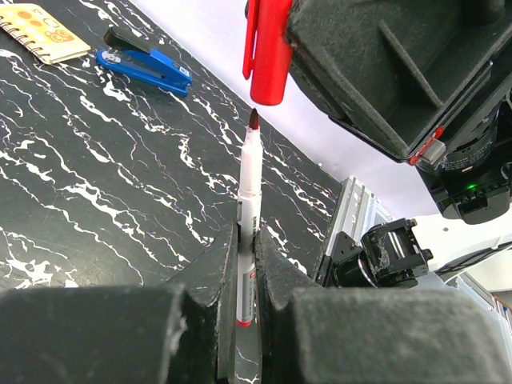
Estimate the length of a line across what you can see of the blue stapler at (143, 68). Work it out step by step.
True size ≈ 5.5 cm
Edge pixels: (139, 80), (152, 48)
Size in the image = sqrt((152 - 139)^2 + (80 - 48)^2) = 35 px
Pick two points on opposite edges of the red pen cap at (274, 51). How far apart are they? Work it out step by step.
True size ≈ 1.4 cm
Edge pixels: (245, 49), (291, 53)
Size in the image = sqrt((291 - 245)^2 + (53 - 49)^2) = 46 px
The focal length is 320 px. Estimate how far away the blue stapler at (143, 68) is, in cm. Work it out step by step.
Distance = focal length * true size / size in the image = 320 * 5.5 / 35 = 50.3 cm
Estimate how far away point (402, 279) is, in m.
0.41
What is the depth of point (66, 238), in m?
0.32
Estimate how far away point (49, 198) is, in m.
0.33
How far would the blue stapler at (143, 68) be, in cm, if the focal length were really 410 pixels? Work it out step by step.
Distance = focal length * true size / size in the image = 410 * 5.5 / 35 = 64.4 cm
